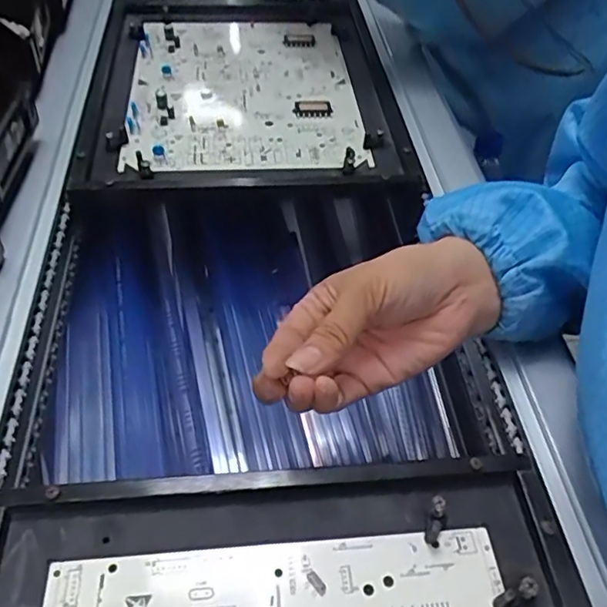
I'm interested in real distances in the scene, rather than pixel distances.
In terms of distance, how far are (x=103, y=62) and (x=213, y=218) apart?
16.0 centimetres

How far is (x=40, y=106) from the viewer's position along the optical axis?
521 millimetres

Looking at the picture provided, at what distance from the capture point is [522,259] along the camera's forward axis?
1.045ft

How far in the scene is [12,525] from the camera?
278mm

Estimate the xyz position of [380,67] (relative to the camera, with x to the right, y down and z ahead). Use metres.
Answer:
(0.079, -0.240, 0.588)

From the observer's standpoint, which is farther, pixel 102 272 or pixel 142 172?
pixel 102 272

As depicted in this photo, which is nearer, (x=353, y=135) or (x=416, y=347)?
(x=416, y=347)

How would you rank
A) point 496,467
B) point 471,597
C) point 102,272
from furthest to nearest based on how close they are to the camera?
point 102,272, point 496,467, point 471,597

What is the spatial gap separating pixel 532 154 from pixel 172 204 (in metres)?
0.496

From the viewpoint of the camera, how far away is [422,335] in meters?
0.313

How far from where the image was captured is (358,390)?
0.308m

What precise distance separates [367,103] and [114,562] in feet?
1.447

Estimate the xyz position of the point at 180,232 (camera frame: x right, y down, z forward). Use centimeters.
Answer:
(-10.5, -6.1, 49.5)

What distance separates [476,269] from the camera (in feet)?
1.057

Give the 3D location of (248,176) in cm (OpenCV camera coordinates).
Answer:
(-4.5, -10.3, 46.9)

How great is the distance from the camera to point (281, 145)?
1.658 ft

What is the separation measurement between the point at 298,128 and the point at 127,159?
0.501 feet

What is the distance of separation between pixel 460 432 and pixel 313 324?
17.3 cm

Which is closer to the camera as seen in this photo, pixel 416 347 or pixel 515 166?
pixel 416 347

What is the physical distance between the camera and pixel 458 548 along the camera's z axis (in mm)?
282

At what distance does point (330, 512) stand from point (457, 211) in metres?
0.183

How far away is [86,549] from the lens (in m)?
0.274

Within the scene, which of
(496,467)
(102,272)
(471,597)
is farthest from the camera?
(102,272)
